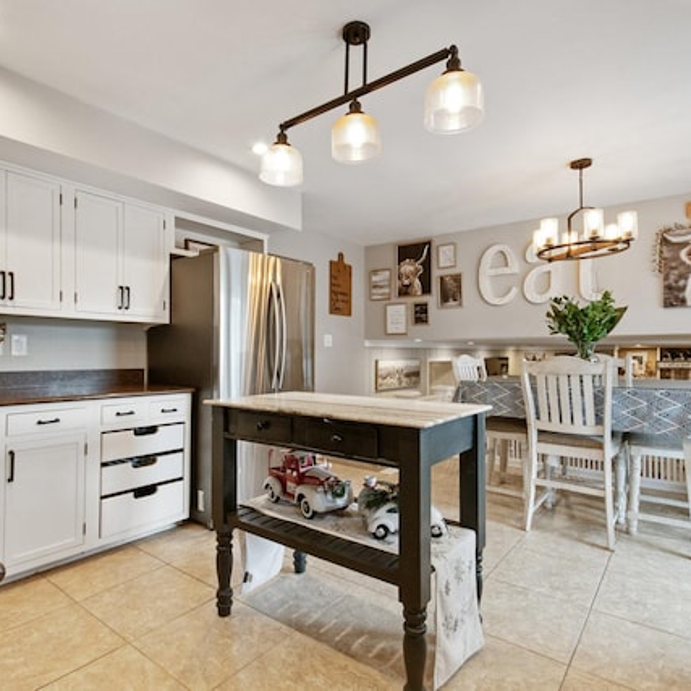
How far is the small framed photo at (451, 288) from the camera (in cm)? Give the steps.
Endpoints: (450, 273), (450, 308)
Physical size ~ 36.2 cm
Apparent size = 308 - 273 = 35 px
Focal length ~ 460 px
Distance from the camera = focal length * physical size / apparent size = 460 * 36.2 / 35 = 475.8 cm
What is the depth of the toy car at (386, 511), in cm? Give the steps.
Endpoints: (356, 501), (446, 531)
Physical size ~ 35.2 cm
Apparent size = sqrt((446 - 356)**2 + (531 - 501)**2) = 95 px
Distance from the camera = focal length * physical size / apparent size = 460 * 35.2 / 95 = 170.4 cm
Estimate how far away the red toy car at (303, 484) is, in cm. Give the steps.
Endpoints: (263, 486), (352, 486)
Physical size ~ 37.2 cm
Apparent size = 352 - 263 = 89 px
Distance from the camera = focal length * physical size / apparent size = 460 * 37.2 / 89 = 192.3 cm
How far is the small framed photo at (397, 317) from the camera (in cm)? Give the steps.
Endpoints: (396, 303), (396, 335)
Physical size ~ 36.1 cm
Apparent size = 335 - 303 = 32 px
Distance from the camera = focal length * physical size / apparent size = 460 * 36.1 / 32 = 518.9 cm
